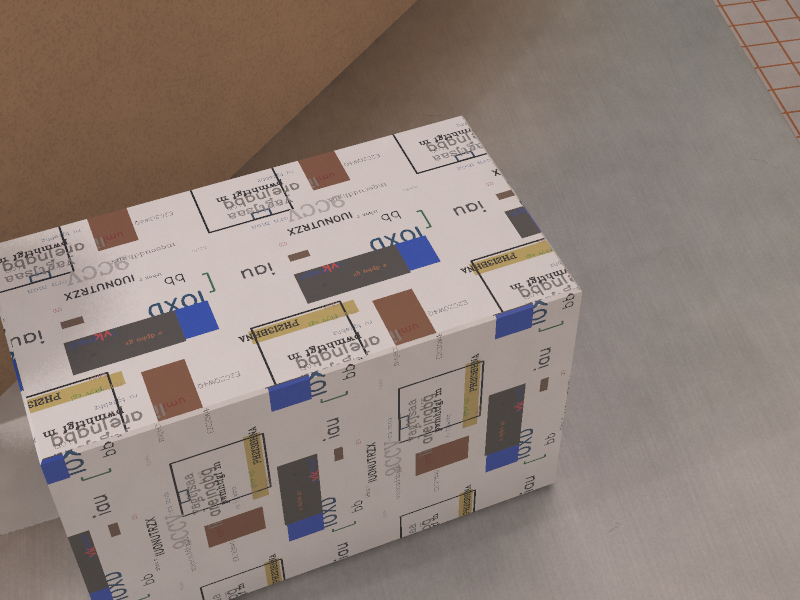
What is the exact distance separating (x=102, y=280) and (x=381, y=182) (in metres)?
0.073

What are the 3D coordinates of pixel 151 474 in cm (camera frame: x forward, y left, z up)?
(28.4, 5.5, -3.8)

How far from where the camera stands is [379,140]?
333 mm

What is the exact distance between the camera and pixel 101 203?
384mm

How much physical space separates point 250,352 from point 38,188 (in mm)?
106

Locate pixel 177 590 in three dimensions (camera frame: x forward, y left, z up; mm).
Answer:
(321, 55, -72)

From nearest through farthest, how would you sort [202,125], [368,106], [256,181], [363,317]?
1. [363,317]
2. [256,181]
3. [202,125]
4. [368,106]

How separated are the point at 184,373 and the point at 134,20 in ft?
0.419

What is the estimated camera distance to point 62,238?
31.0 centimetres

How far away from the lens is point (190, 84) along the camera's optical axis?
1.309 ft

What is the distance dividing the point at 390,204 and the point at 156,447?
0.084 m

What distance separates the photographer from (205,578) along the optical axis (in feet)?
1.057

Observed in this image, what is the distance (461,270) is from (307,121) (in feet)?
0.578

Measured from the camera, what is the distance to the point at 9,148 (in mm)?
340

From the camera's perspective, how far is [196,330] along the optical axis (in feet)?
0.952

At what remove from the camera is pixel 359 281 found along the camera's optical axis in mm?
300

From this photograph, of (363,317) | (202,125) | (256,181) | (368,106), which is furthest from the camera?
(368,106)

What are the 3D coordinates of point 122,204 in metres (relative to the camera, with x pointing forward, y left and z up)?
(0.394, 0.085, 0.029)

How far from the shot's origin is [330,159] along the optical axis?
1.076 ft

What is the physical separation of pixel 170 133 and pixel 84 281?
11.1cm

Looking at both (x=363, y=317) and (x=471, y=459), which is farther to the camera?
(x=471, y=459)

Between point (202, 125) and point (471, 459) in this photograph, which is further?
point (202, 125)

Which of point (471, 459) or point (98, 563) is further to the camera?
point (471, 459)
